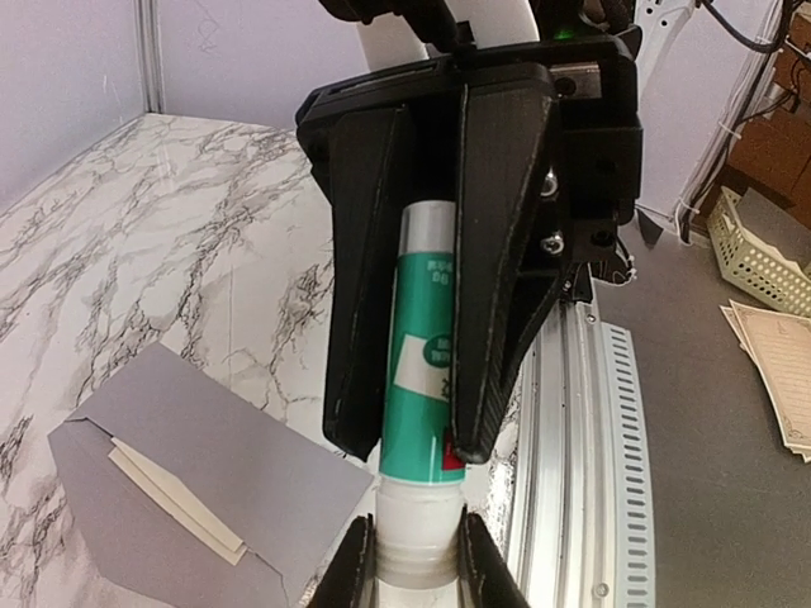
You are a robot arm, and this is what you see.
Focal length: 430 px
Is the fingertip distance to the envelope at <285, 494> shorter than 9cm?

nope

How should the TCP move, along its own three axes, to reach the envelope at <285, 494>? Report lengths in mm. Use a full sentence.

The fingertips will meet the envelope at <285, 494> after a gripper-frame move of 87mm to the left, 132mm down and 124mm forward.

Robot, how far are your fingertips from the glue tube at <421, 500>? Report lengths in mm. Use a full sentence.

The gap from the gripper tips to the glue tube at <421, 500> is around 20mm.

